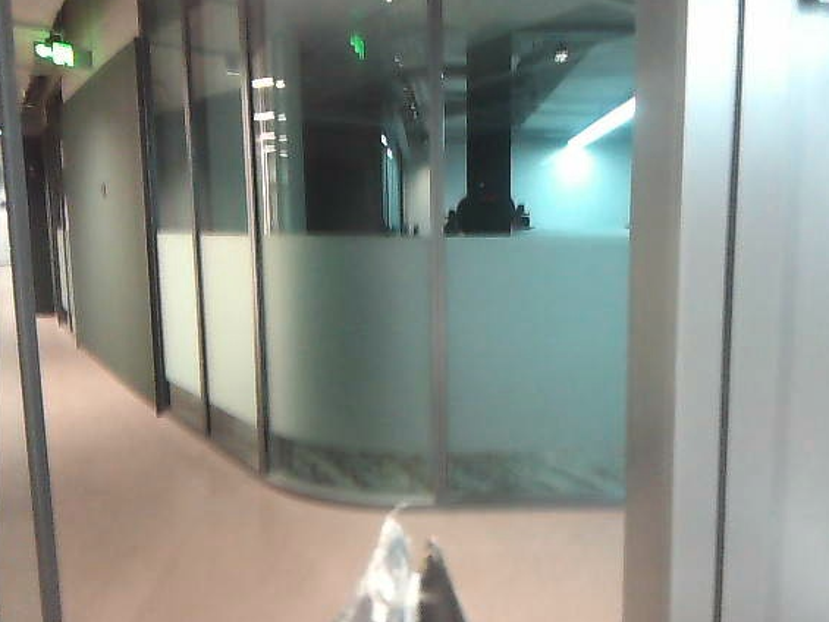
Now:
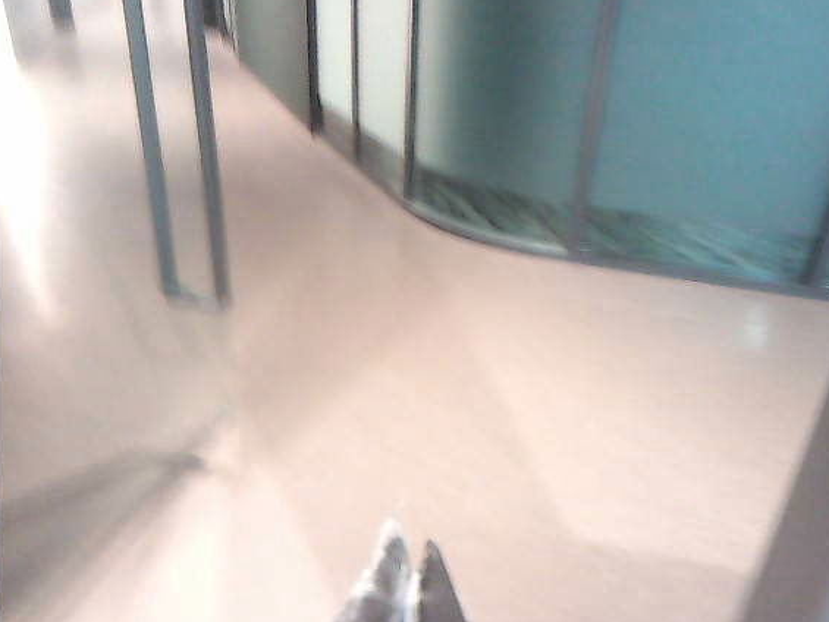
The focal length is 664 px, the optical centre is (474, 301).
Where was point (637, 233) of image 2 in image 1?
[499, 471]
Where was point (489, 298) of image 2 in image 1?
[361, 570]
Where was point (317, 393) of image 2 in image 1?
out of view
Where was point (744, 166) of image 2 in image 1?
[579, 396]
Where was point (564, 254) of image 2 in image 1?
[432, 503]
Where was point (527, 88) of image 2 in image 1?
[374, 351]
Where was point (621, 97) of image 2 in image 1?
[461, 349]
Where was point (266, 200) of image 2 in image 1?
[108, 497]
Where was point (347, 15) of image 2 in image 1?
[192, 299]
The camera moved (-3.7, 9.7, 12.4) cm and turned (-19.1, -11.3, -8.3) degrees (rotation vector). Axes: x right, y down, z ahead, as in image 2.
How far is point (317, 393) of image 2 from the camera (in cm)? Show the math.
Same point in image 1: out of view, so can't triangulate
Depth ≈ 177.6 cm
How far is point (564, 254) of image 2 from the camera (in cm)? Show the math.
Same point in image 1: (432, 503)
Lens distortion: small
Corrected for the turn = (432, 503) rotated by (19.1, 11.3, 8.3) degrees = (551, 278)
Shift in y = 278 − 254 = 24 px
Pixels from centre = 278 − 301 = -23 px
Depth = (focal length × move down − pixels from centre × move ahead) / shift = (664 × 9.7 − (-23) × 12.4) / 24 = (6440.8 − (-285.2)) / 24 = 6726 / 24 = 280.2 cm
